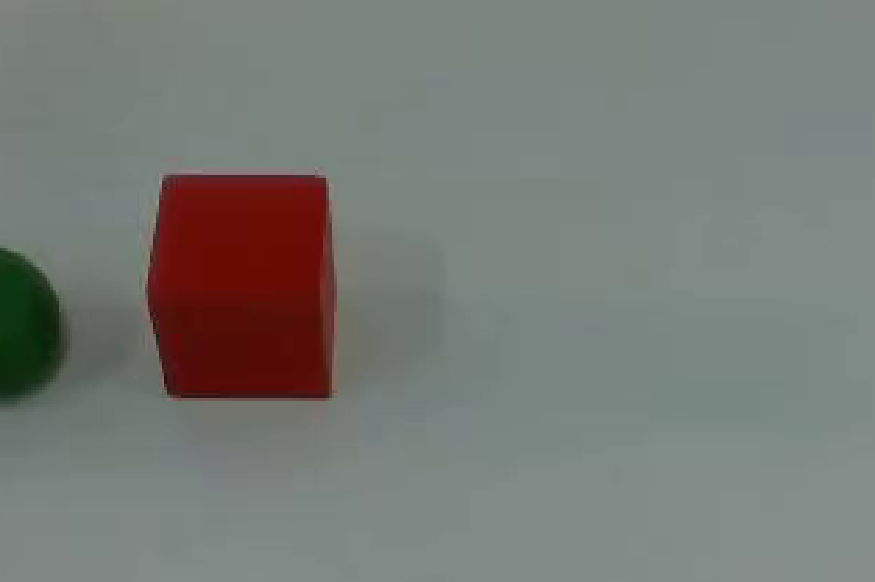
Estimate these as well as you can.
Query: how wide the red cube is? A rough figure will do.
Result: 5cm.
Query: How far is the red cube from where the picture was taken? A rough figure will do.
Result: 47cm.
